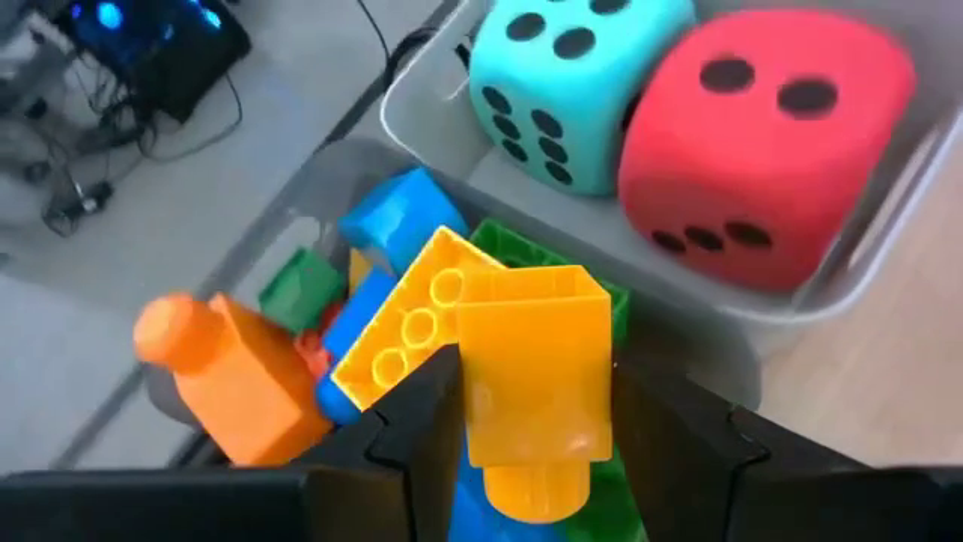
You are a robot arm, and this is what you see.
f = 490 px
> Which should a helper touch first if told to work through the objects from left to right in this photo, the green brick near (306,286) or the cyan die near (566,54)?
the green brick
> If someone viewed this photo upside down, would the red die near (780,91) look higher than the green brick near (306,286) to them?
no
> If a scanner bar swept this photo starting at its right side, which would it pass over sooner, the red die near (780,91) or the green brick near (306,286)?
the red die
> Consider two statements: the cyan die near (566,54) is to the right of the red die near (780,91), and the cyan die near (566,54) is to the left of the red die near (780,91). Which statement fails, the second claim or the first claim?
the first claim
